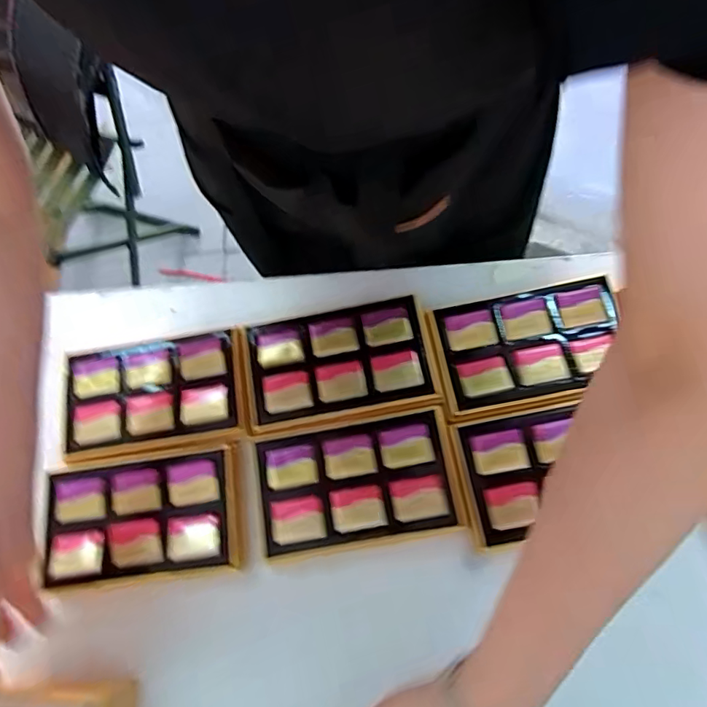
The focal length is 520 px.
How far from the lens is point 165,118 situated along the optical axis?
3.520ft

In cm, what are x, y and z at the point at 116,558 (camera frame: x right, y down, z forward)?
(-19.4, 16.8, 42.1)

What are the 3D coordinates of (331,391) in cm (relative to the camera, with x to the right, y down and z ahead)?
(-2.1, 3.7, 49.7)

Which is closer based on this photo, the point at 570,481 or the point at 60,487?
the point at 570,481

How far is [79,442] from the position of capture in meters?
0.45

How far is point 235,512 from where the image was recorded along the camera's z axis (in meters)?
0.42

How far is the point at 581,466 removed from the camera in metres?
0.26

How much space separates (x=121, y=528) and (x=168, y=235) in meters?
1.18

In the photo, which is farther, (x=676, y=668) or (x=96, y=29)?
(x=676, y=668)

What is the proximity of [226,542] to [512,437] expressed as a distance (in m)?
0.25

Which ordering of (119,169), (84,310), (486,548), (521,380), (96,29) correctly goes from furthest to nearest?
1. (119,169)
2. (84,310)
3. (521,380)
4. (486,548)
5. (96,29)

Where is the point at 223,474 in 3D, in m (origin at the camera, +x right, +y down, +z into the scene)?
(-0.110, 0.103, 0.436)

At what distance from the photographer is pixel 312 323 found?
477 mm

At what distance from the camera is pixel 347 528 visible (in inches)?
16.54

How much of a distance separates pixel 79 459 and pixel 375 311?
0.948ft

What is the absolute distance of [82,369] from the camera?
0.48m

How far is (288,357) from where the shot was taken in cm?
46.5

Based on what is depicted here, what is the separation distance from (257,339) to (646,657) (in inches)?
16.90

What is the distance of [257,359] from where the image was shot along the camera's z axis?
0.47m

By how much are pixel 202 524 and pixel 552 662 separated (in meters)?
0.28

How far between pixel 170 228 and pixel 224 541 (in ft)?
4.04

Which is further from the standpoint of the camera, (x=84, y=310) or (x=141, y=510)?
(x=84, y=310)

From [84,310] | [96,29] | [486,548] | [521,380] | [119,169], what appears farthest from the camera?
[119,169]
